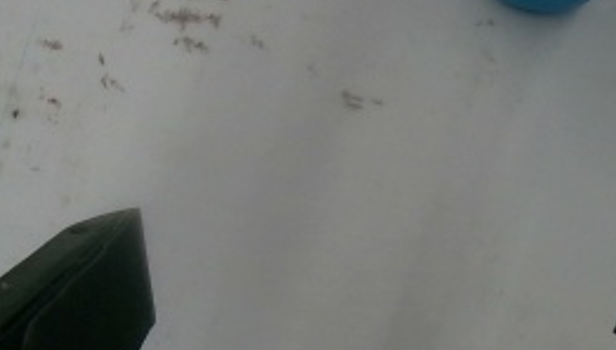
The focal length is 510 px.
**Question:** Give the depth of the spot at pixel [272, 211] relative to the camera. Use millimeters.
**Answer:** 197

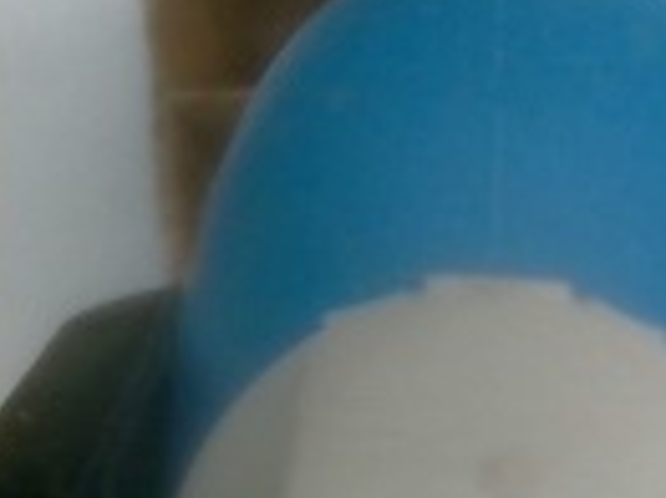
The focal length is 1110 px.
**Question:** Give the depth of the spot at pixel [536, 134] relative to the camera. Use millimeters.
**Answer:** 80

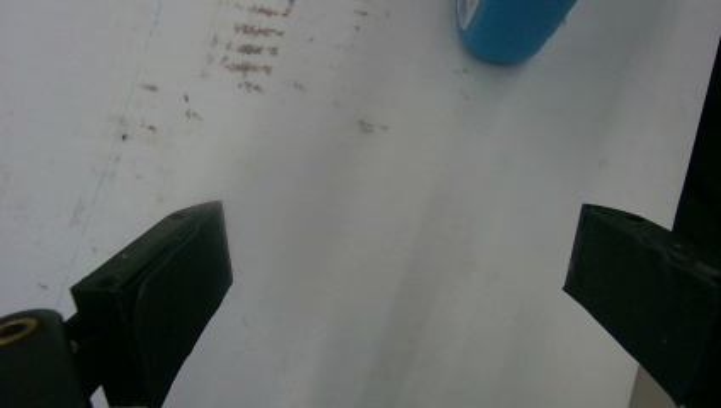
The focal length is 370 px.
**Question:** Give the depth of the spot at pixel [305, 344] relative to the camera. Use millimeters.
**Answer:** 190

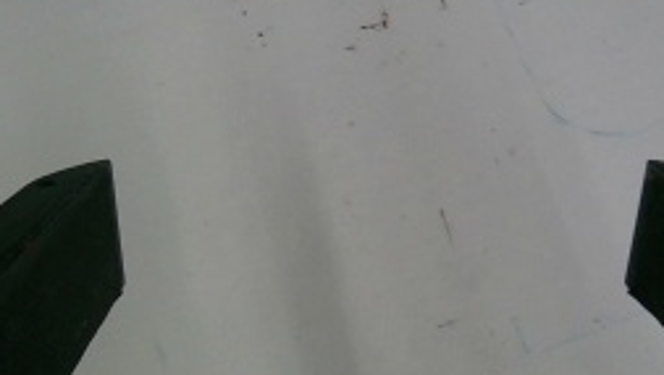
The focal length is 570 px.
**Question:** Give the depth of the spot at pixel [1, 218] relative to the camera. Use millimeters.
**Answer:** 76

